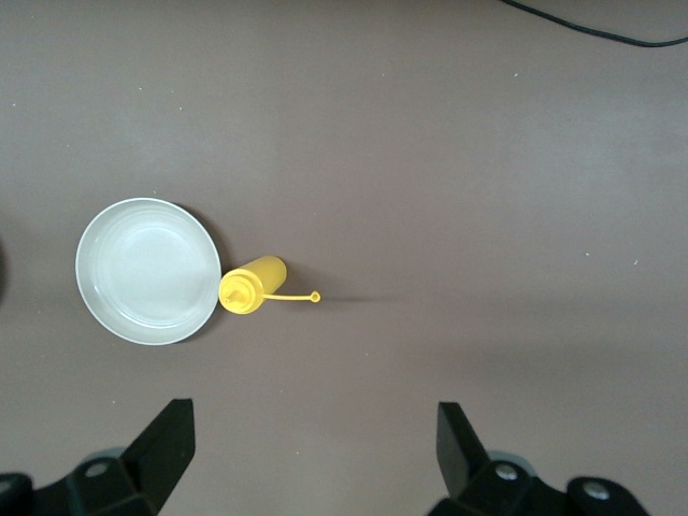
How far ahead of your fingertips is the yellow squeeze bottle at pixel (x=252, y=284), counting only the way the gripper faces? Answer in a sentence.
Only counting the approach direction, the yellow squeeze bottle at pixel (x=252, y=284) is forward of the fingertip plane by 10.9 inches.

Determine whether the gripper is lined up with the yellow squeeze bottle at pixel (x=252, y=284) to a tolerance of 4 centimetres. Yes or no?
no

